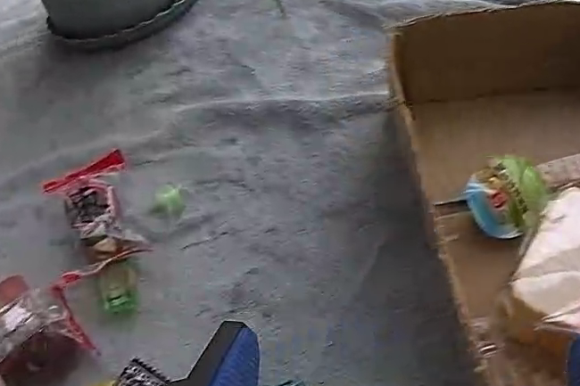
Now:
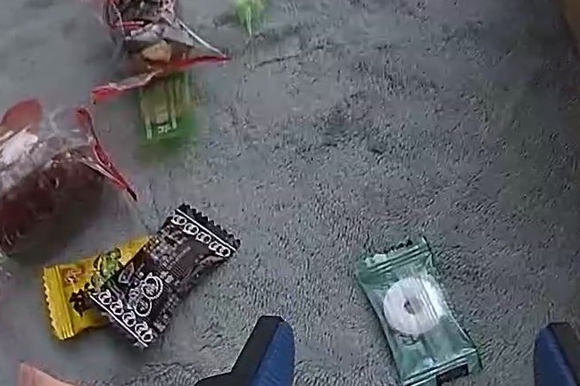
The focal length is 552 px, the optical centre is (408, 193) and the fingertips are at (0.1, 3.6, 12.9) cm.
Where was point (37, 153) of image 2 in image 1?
[29, 325]
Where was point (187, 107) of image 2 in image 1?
[132, 284]
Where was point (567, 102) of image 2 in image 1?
[413, 260]
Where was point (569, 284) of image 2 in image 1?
out of view
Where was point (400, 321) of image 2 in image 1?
out of view
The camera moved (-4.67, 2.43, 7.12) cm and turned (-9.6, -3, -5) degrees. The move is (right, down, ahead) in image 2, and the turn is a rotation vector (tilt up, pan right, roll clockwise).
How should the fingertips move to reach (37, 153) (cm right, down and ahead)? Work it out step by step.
Same point in image 1: (29, 325)
Lens distortion: too large to triangulate
Estimated depth ≈ 15.8 cm
Right of the camera ≈ -12.7 cm
Down from the camera ≈ -1.4 cm
Offset = (right, down, depth) − fingertips = (-12.7, -1.4, 15.8) − (0.1, 3.6, 12.9) = (-12.8, -5.0, 2.9) cm
Would closing now pinch that exact spot? no
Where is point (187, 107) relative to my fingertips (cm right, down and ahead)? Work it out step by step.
Same point in image 1: (132, 284)
Lens distortion: too large to triangulate
Estimated depth ≈ 19.7 cm
Right of the camera ≈ -8.4 cm
Down from the camera ≈ -3.3 cm
Offset = (right, down, depth) − fingertips = (-8.4, -3.3, 19.7) − (0.1, 3.6, 12.9) = (-8.5, -6.9, 6.8) cm
Would closing now pinch that exact spot? no
